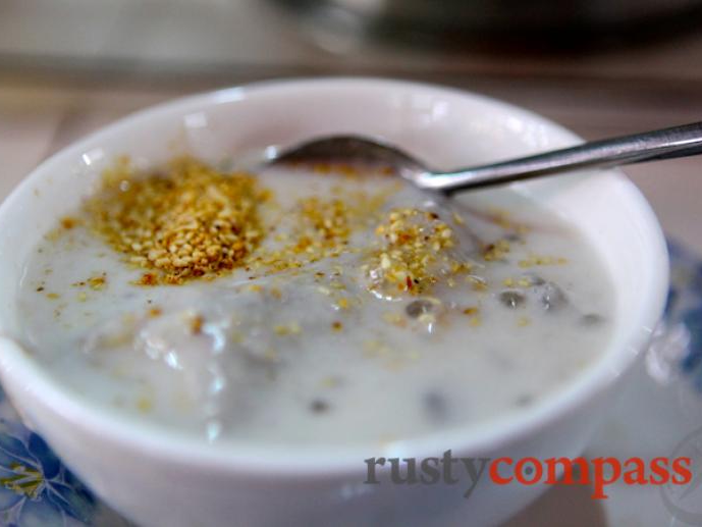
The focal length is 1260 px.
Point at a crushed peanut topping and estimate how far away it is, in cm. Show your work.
Position in the image: (177, 219)
Edges: (88, 213), (261, 225)
Apparent size = √((261 − 88)² + (225 − 213)²) = 173 px
Physical size ≈ 3.4 cm
Depth = focal length × physical size ÷ apparent size = 1260 × 3.4 ÷ 173 = 24.8 cm
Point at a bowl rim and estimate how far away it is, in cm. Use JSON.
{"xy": [302, 454], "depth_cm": 17.6}
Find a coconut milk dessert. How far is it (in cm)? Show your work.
Position in the image: (312, 302)
Edges: (18, 298), (613, 310)
Apparent size = √((613 − 18)² + (310 − 298)²) = 595 px
Physical size ≈ 10.2 cm
Depth = focal length × physical size ÷ apparent size = 1260 × 10.2 ÷ 595 = 21.6 cm
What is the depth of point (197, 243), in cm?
23.7
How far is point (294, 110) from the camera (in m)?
0.28
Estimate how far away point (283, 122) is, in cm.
27.6
